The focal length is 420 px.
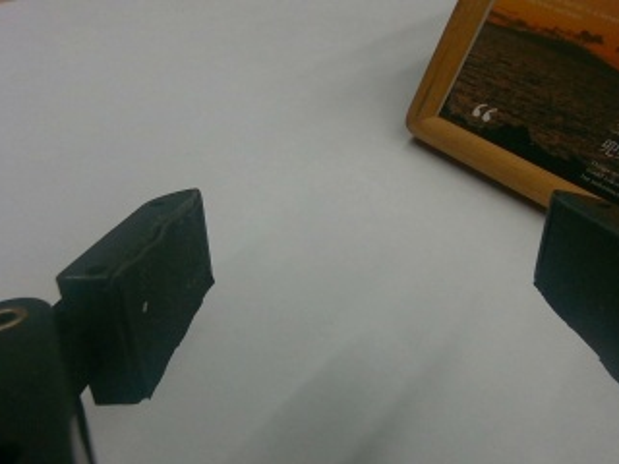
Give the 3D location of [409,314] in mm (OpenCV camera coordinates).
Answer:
(37, 30, 153)

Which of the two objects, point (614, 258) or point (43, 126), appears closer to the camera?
point (614, 258)

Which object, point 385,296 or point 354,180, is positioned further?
point 354,180

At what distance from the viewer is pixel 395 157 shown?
0.22 meters

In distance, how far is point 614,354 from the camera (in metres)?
0.07

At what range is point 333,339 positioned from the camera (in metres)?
0.14

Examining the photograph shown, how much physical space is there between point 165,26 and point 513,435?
0.33 m

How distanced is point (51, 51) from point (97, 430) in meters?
0.25

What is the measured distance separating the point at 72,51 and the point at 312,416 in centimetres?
27.4

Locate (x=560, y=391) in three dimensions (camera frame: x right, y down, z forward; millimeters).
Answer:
(84, 54, 134)

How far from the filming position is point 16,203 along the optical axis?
0.18m

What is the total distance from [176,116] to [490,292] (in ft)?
0.60

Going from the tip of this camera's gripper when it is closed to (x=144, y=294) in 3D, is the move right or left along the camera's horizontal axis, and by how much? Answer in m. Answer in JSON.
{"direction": "left", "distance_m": 0.043}

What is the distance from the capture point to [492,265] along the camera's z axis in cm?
17.1

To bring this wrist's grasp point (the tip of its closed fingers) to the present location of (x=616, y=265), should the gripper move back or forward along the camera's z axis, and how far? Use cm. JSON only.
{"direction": "back", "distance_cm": 3.5}

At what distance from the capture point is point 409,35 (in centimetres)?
33.5

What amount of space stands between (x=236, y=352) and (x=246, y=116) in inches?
5.62

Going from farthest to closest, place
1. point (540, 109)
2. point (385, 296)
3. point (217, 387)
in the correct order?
1. point (540, 109)
2. point (385, 296)
3. point (217, 387)

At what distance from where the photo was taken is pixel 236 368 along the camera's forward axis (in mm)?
137

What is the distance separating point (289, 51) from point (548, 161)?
194 mm

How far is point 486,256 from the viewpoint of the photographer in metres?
0.17

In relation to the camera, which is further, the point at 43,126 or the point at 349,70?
the point at 349,70

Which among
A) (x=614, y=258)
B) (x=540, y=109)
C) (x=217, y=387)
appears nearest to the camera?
(x=614, y=258)

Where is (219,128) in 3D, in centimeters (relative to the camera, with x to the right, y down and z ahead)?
(-4.7, -5.5, 22.8)

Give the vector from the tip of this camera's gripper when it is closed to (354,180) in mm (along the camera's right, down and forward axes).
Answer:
(8, -21, 98)

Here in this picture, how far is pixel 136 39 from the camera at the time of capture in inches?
11.71

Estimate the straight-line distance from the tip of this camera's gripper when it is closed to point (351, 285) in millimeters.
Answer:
60
